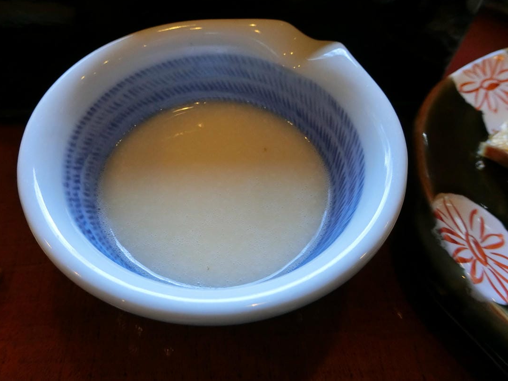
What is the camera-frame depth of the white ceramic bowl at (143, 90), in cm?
16.3
